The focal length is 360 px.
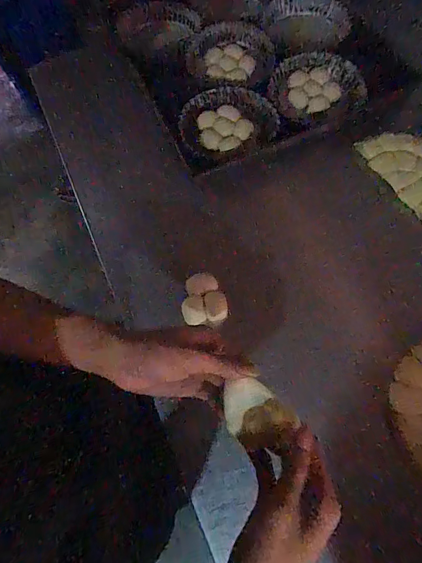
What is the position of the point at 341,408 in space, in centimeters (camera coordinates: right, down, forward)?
(18.1, 17.0, 52.0)

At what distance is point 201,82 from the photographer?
2.058ft

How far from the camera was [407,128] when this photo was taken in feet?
1.868

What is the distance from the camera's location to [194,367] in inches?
14.01

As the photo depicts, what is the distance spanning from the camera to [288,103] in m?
0.604

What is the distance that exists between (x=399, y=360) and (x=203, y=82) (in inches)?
22.37

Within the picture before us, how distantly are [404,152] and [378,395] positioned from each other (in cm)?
38.2

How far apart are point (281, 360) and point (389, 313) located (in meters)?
0.176

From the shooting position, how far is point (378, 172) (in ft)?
1.869

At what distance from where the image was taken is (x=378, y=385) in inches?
20.23

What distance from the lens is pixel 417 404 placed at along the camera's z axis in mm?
492

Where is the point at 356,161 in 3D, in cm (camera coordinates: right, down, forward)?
(24.4, -20.3, 57.4)

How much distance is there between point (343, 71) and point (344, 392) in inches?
21.46

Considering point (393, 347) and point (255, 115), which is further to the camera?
point (255, 115)

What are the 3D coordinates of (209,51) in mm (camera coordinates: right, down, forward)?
(-2, -443, 632)

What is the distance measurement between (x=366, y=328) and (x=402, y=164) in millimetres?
272

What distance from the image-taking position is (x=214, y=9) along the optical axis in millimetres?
577

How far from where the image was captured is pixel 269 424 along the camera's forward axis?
34.6 centimetres

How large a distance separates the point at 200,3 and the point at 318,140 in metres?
0.319

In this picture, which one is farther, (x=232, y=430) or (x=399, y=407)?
(x=399, y=407)

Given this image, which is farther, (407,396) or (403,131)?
(403,131)

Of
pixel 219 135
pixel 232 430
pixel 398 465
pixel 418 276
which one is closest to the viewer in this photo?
pixel 232 430

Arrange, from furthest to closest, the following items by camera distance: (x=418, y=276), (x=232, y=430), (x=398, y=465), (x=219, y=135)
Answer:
(x=219, y=135), (x=418, y=276), (x=398, y=465), (x=232, y=430)
